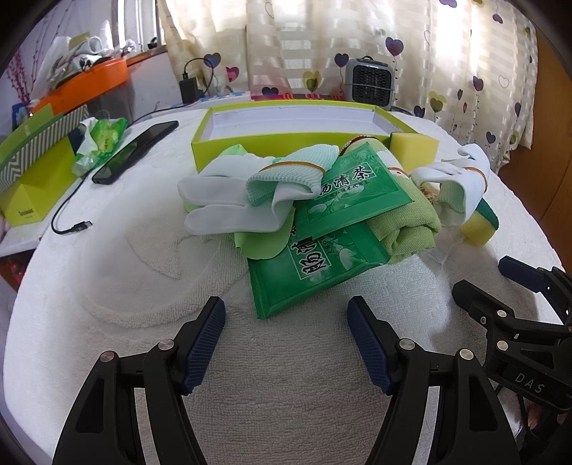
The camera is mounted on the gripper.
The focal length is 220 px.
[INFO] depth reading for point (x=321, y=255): 12 cm
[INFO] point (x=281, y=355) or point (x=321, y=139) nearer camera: Point (x=281, y=355)
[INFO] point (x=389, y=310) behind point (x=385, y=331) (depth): 3 cm
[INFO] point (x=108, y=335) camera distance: 10 cm
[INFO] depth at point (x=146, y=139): 26 cm
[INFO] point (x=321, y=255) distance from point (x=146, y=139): 32 cm
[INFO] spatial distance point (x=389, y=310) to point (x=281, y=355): 7 cm
